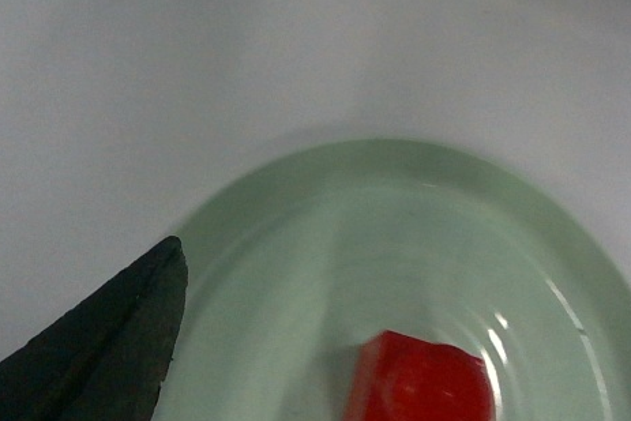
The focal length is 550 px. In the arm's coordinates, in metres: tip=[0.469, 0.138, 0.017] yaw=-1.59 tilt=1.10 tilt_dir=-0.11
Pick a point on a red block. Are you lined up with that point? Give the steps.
Red block: at (419, 395)
Going straight down, the gripper lands at: (342, 355)
Gap right in the image ≈ 0.011 m
Gap up in the image ≈ -0.018 m
Image right, in the arm's axes = (cos(yaw), sin(yaw)) = (cos(-1.59), sin(-1.59)) = (-0.019, -1.000)
Image up, in the arm's axes = (-sin(yaw), cos(yaw)) = (1.000, -0.019)
Move = gap right × image right + gap up × image up = 0.011 × (-0.019, -1.000) + (-0.018) × (1.000, -0.019) = (-0.018, -0.011) m
Target = tip + move = (0.469, 0.138) + (-0.018, -0.011) = (0.451, 0.127) m
Distance to move = √((-0.018)² + (-0.011)²) = 0.021 m
Lined up (within 0.02 m)? 0.021 ≥ 0.02, so no
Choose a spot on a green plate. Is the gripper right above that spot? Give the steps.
Green plate: at (341, 244)
Going straight down, the gripper lands at: (342, 355)
Gap right in the image ≈ -0.003 m
Gap up in the image ≈ 0.037 m
Image right, in the arm's axes = (cos(yaw), sin(yaw)) = (cos(-1.59), sin(-1.59)) = (-0.019, -1.000)
Image up, in the arm's axes = (-sin(yaw), cos(yaw)) = (1.000, -0.019)
Move = gap right × image right + gap up × image up = -0.003 × (-0.019, -1.000) + 0.037 × (1.000, -0.019) = (0.037, 0.002) m
Target = tip + move = (0.469, 0.138) + (0.037, 0.002) = (0.506, 0.140) m
Distance to move = √(0.037² + 0.002²) = 0.037 m
Lined up (within 0.02 m)? 0.037 ≥ 0.02, so no
